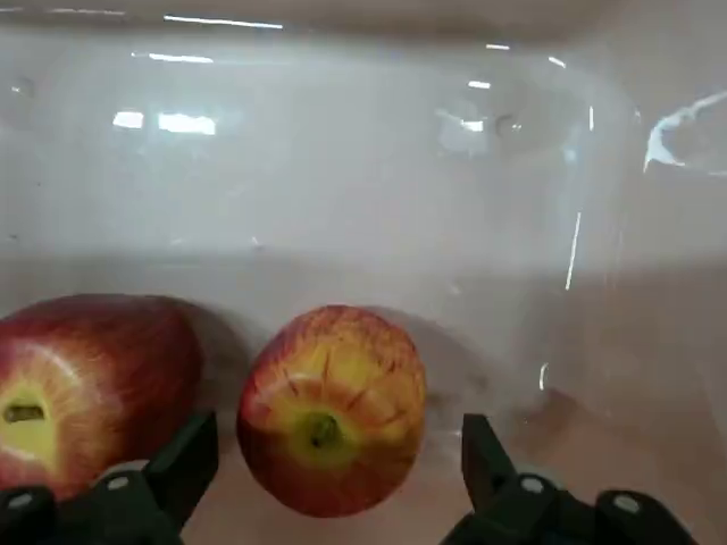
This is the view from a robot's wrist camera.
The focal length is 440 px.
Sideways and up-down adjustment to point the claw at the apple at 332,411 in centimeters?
Left: 0.2 cm, up: 1.1 cm

